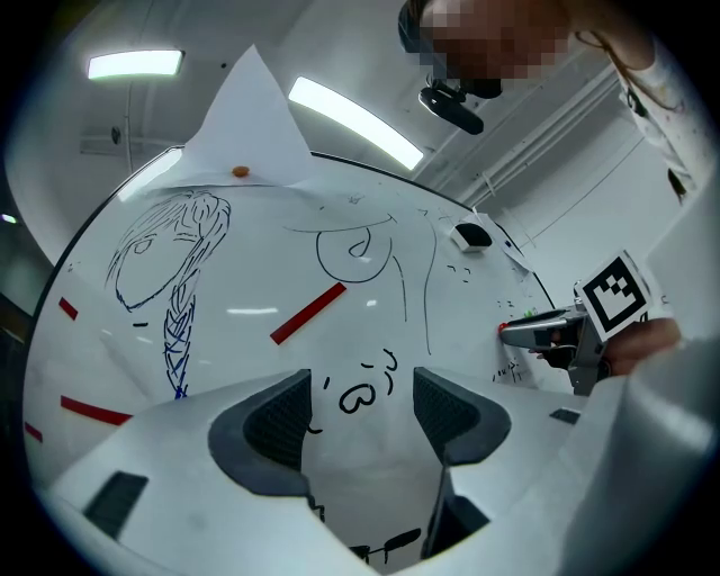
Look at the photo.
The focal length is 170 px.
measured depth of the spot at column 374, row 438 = 0.100 metres
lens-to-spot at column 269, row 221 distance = 0.179 metres
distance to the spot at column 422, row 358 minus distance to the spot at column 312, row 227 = -0.046 metres
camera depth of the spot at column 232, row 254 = 0.141 metres
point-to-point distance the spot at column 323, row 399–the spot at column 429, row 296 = 0.160 metres
